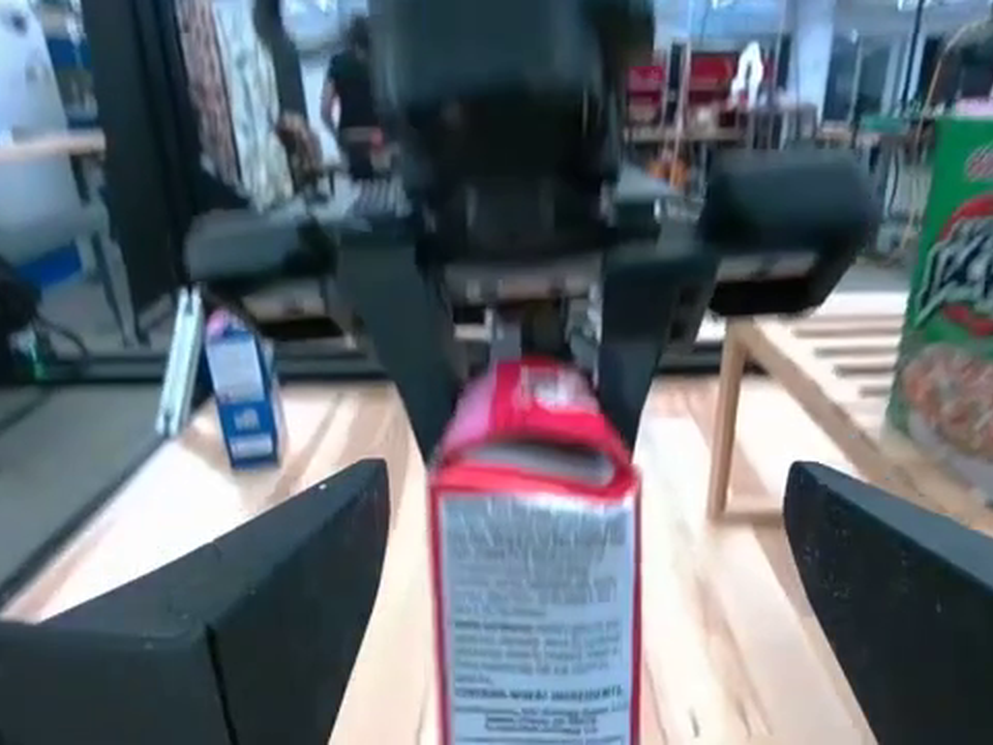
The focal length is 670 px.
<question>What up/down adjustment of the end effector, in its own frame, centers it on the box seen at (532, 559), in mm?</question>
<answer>down: 4</answer>
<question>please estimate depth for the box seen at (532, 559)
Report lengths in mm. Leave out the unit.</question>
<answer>99</answer>
